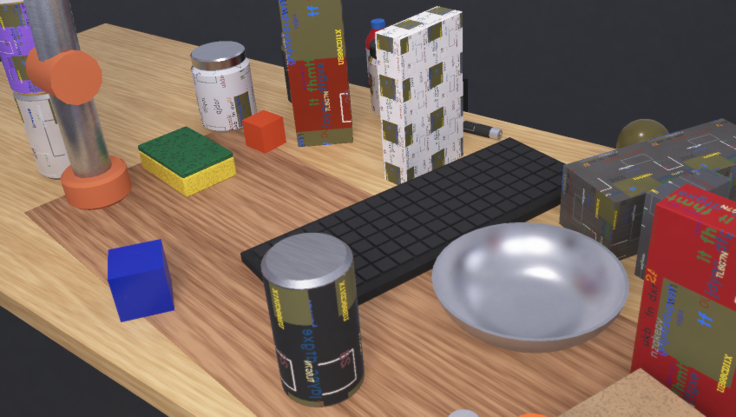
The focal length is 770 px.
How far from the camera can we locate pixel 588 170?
729 millimetres

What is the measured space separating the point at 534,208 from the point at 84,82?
48.0 cm

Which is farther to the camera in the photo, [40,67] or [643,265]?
[40,67]

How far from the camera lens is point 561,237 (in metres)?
0.70

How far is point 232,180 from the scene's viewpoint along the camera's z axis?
2.955 ft

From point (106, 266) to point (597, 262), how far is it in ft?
1.55

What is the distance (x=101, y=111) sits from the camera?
1097 millimetres

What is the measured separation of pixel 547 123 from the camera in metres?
2.66

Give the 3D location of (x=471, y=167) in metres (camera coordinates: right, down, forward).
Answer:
(0.114, -0.045, 0.852)

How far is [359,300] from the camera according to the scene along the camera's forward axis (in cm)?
68.6

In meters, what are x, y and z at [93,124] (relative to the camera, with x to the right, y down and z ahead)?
(-0.297, -0.090, 0.835)

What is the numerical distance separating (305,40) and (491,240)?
1.116ft

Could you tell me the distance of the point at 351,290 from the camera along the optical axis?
552 millimetres

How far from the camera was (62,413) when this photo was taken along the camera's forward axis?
1.67 meters

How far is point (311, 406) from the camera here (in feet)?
1.92

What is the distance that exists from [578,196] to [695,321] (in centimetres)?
23.0

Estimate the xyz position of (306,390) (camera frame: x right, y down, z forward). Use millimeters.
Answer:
(-46, 136, 578)

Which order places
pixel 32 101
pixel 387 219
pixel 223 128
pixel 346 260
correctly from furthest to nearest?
1. pixel 223 128
2. pixel 32 101
3. pixel 387 219
4. pixel 346 260

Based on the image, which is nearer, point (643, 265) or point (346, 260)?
point (346, 260)

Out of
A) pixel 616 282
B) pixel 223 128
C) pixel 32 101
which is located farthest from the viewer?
pixel 223 128

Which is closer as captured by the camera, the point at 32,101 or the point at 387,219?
the point at 387,219

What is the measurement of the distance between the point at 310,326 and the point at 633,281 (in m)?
0.32

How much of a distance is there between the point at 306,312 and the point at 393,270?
18.4cm
